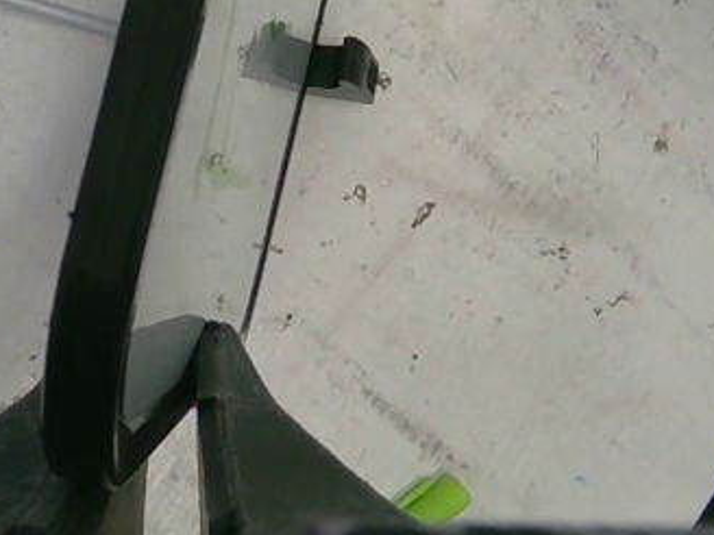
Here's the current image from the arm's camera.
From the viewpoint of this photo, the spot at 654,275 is 0.349 m away.
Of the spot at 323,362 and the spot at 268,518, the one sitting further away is the spot at 323,362.
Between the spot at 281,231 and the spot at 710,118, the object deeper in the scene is the spot at 710,118.
